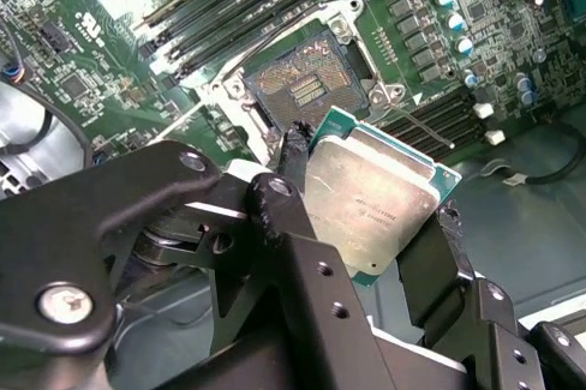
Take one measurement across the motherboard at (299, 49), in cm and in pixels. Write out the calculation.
Physical size ≈ 32.1 cm
Edges: (23, 49), (574, 49)
Size in the image = 574 − 23 = 551 px
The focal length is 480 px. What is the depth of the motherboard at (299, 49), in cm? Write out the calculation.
Distance from the camera = focal length × physical size ÷ size in the image = 480 × 32.1 ÷ 551 = 28.0 cm
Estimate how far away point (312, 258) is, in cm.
8.9
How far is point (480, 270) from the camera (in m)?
0.237
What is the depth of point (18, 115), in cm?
30.7
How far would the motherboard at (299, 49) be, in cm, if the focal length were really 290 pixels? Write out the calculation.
Distance from the camera = focal length × physical size ÷ size in the image = 290 × 32.1 ÷ 551 = 16.9 cm
